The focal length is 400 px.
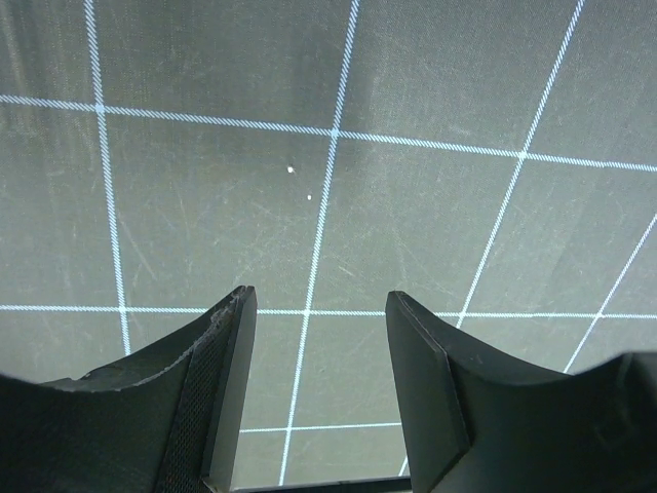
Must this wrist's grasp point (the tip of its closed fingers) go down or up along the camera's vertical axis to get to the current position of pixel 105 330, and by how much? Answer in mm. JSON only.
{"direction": "down", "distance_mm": 28}

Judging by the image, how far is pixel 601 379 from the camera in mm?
40

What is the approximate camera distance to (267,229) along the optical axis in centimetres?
21.3

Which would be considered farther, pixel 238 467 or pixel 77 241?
pixel 238 467

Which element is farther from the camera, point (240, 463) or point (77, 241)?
point (240, 463)

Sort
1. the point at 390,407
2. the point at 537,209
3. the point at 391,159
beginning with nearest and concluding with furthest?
1. the point at 391,159
2. the point at 537,209
3. the point at 390,407

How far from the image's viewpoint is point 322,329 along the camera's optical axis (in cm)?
25.3

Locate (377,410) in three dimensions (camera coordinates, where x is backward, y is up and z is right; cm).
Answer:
(-30.1, -12.1, 3.6)

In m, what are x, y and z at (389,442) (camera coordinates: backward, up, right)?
(-0.323, -0.156, 0.048)

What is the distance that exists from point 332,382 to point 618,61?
0.247 meters

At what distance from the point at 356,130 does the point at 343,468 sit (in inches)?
10.86

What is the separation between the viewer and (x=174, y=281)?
0.220 metres

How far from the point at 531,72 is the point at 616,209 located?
0.110 meters

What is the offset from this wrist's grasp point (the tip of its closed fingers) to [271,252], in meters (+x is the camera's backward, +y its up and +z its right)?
(-0.071, 0.016, -0.028)

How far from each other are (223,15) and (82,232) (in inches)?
4.83

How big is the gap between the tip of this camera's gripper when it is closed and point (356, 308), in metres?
0.104

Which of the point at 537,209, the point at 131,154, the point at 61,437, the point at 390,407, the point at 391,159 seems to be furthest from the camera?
the point at 390,407

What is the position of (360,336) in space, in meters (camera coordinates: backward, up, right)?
(-0.261, -0.057, 0.020)

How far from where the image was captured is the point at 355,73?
0.182 m

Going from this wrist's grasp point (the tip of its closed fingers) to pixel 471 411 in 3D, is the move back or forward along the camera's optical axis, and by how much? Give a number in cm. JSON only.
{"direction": "back", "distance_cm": 8.3}

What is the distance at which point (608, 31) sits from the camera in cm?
19.0

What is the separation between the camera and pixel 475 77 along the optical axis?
19.1 cm

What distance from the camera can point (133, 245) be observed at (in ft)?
0.675

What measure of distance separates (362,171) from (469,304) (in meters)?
0.121

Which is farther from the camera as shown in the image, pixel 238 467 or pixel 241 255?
pixel 238 467

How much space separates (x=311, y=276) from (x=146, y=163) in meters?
0.104

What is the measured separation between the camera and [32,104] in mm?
168
